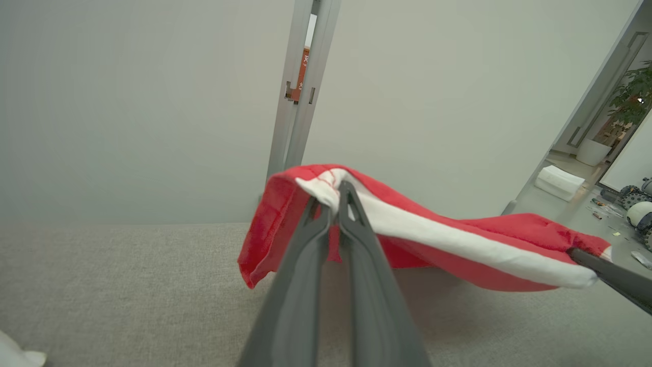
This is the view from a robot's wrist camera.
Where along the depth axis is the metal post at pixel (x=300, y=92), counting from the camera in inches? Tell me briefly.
About 20.1 inches.
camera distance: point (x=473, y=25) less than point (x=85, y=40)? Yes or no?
no
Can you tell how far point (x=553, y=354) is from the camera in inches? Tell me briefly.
It's 9.3 inches away.
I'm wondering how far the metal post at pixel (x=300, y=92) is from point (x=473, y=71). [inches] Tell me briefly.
Roughly 17.8 inches in a straight line.
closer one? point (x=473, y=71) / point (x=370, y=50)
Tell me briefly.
Pretty sure it's point (x=370, y=50).
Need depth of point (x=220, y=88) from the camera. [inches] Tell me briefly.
Estimated at 18.0 inches.
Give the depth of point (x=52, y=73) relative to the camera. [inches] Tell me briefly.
Estimated at 14.3 inches.
